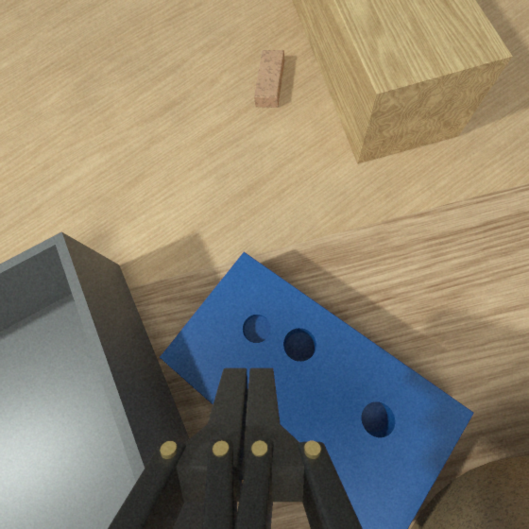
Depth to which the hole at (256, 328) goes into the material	0.7 cm
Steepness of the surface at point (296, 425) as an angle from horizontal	0°
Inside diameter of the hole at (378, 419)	1.9 cm
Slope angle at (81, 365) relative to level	0°
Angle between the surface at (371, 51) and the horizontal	0°
